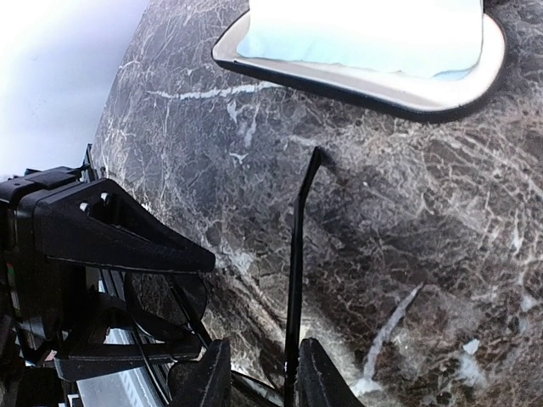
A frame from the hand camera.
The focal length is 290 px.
How far off is the point at (41, 59) from whoever took this picture? (Unit: millimetres)
approx. 417 mm
Please report the distance between the lens and the point at (290, 282). (Unit: millimetres)
approx. 133 mm
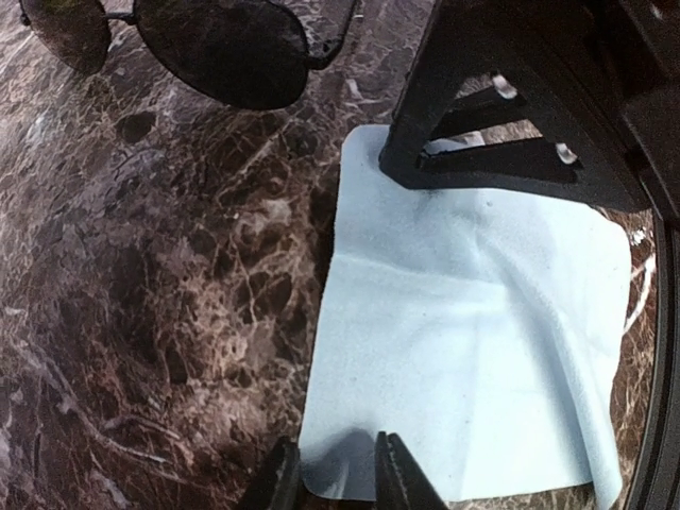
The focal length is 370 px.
How far off is the point at (70, 296) from whoever took this picture? (Unit: millimetres)
approx. 101 mm
Please report the distance between the lens and the point at (213, 419). (Unit: millimetres)
approx. 96 mm
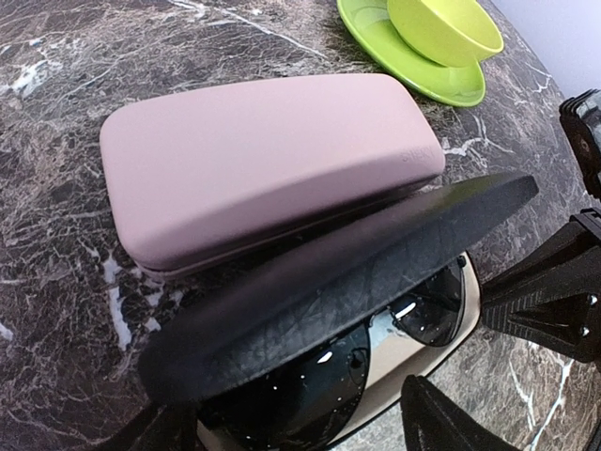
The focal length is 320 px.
How far off is the point at (481, 259) from whoever took this picture? (Unit: millimetres)
approx. 187 mm
Please report the distance between the lens and the point at (354, 199). (Unit: millimetres)
approx. 133 mm
